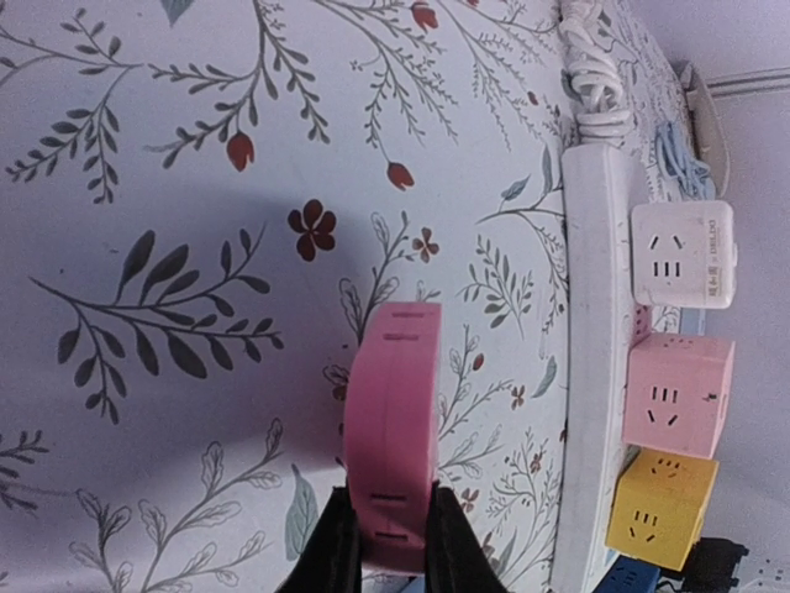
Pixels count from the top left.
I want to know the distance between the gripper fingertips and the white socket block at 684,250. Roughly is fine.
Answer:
19 cm, roughly.
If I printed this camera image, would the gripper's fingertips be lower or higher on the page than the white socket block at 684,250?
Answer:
The gripper's fingertips are lower in the camera image.
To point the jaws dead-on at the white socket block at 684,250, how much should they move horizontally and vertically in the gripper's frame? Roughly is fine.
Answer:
Move the gripper 15 cm to the right and 3 cm up.
